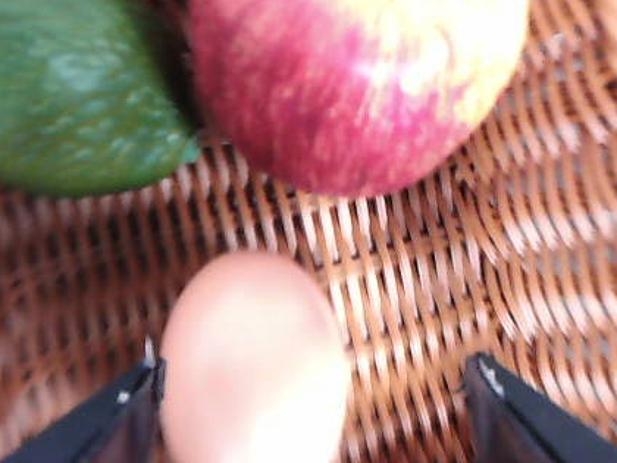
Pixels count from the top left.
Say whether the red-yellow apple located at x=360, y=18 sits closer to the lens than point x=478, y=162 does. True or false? True.
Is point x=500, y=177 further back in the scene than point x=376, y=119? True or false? True.
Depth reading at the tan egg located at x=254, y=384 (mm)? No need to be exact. 143 mm.
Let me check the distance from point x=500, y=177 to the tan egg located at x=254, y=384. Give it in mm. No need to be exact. 86 mm.
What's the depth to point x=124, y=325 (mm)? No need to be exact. 178 mm.
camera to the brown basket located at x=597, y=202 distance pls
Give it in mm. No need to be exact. 155 mm.
